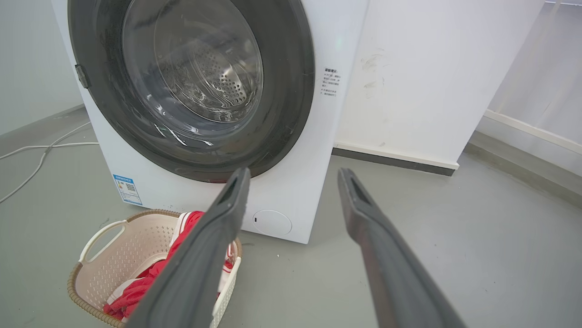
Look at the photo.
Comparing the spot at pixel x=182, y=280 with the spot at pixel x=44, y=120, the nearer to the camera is the spot at pixel x=182, y=280.
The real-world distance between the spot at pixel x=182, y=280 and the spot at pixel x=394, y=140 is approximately 115.3 cm.
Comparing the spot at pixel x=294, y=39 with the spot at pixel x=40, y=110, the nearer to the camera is the spot at pixel x=294, y=39.
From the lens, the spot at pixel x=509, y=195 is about 102.9 cm away.
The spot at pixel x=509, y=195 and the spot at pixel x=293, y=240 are 110.8 cm apart.
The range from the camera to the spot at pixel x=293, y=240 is 67.8 cm.
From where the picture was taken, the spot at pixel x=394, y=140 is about 107.3 cm away.
